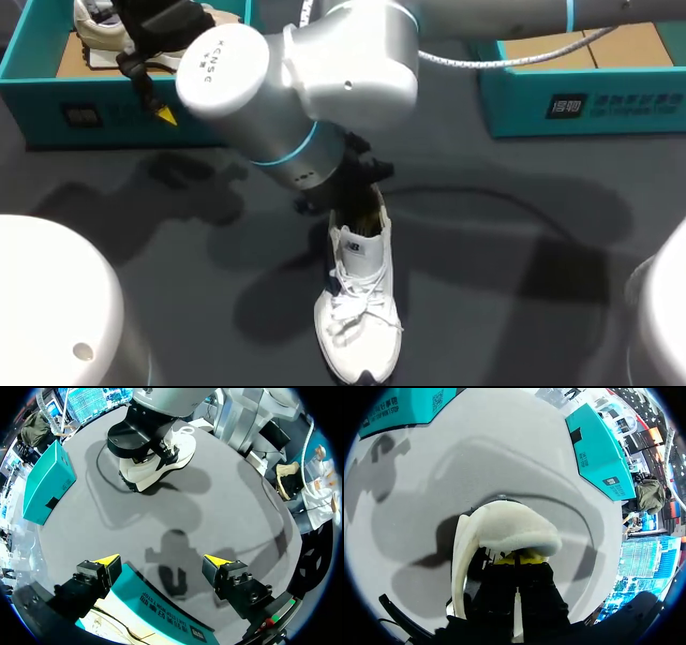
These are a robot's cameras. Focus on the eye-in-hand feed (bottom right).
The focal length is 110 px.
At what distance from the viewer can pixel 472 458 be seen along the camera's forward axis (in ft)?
0.522

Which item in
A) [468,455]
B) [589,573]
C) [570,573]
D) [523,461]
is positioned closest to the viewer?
[468,455]

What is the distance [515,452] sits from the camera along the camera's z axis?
0.196m

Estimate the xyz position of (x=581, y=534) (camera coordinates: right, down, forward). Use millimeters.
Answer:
(166, 60, 256)

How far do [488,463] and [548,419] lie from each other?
0.283 m

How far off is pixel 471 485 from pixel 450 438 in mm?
103

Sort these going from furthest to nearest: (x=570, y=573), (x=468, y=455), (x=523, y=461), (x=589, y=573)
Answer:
(x=589, y=573) → (x=570, y=573) → (x=523, y=461) → (x=468, y=455)

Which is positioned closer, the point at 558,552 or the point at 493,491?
the point at 493,491

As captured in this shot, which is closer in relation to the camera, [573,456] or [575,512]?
[575,512]

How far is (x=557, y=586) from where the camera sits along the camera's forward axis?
20.6cm

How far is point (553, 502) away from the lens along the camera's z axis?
0.222 meters

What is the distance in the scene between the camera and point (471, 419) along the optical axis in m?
0.162

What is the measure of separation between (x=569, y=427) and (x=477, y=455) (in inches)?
14.80

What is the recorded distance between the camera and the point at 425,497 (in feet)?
0.400

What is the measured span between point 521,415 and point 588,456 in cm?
21.8

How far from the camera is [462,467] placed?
151mm

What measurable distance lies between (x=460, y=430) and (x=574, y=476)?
0.295 meters

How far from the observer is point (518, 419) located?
214 mm

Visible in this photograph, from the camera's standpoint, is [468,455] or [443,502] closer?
[443,502]

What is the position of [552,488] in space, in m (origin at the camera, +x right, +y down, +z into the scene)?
(0.072, -0.048, 0.225)

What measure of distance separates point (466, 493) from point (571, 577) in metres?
0.296

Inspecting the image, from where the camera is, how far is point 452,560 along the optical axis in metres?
0.129

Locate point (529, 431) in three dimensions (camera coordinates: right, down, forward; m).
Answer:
(0.028, -0.188, 0.222)
